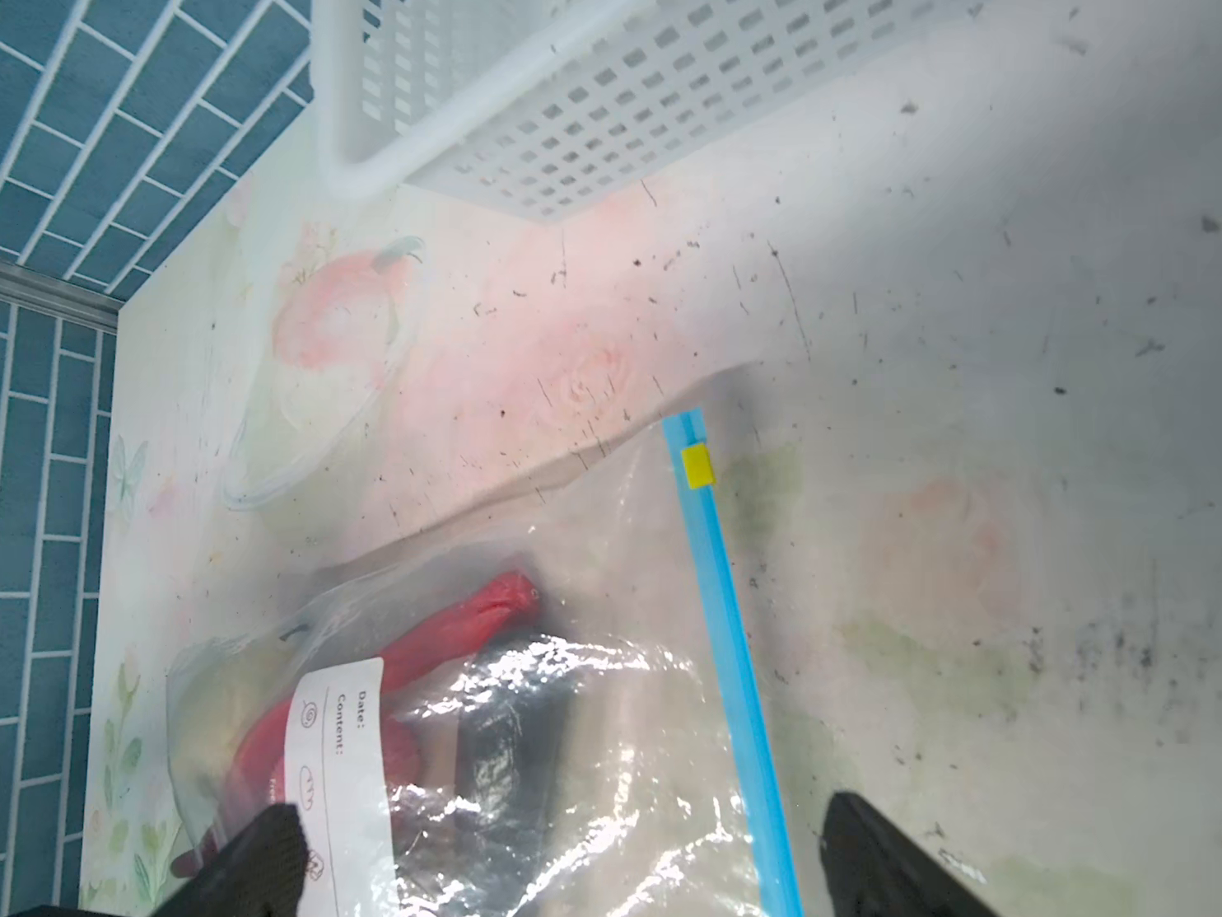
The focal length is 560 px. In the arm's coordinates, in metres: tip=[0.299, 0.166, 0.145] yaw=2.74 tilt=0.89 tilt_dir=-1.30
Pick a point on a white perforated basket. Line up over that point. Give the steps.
White perforated basket: pixel (511, 100)
Spot straight below the gripper: (762, 725)
Gap right in the image ≈ -0.045 m
Gap up in the image ≈ 0.193 m
Image right, in the arm's axes = (cos(yaw), sin(yaw)) = (cos(2.74), sin(2.74)) = (-0.920, 0.391)
Image up, in the arm's axes = (-sin(yaw), cos(yaw)) = (-0.391, -0.920)
Move = gap right * image right + gap up * image up = -0.045 * (-0.920, 0.391) + 0.193 * (-0.391, -0.920) = (-0.034, -0.195) m
New position = tip + move = (0.299, 0.166) + (-0.034, -0.195) = (0.265, -0.029) m
Distance to move = sqrt((-0.034)^2 + (-0.195)^2) = 0.198 m
Already lined up (within 0.02 m)? 0.198 >= 0.02, so no
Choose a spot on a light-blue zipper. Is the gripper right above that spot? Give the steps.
Light-blue zipper: pixel (736, 697)
Spot straight below the gripper: (762, 725)
Gap right in the image ≈ -0.009 m
Gap up in the image ≈ 0.008 m
Image right, in the arm's axes = (cos(yaw), sin(yaw)) = (cos(2.74), sin(2.74)) = (-0.920, 0.391)
Image up, in the arm's axes = (-sin(yaw), cos(yaw)) = (-0.391, -0.920)
Move = gap right * image right + gap up * image up = -0.009 * (-0.920, 0.391) + 0.008 * (-0.391, -0.920) = (0.005, -0.011) m
New position = tip + move = (0.299, 0.166) + (0.005, -0.011) = (0.304, 0.155) m
Distance to move = sqrt(0.005^2 + (-0.011)^2) = 0.012 m
Lined up (within 0.02 m)? 0.012 < 0.02, so yes
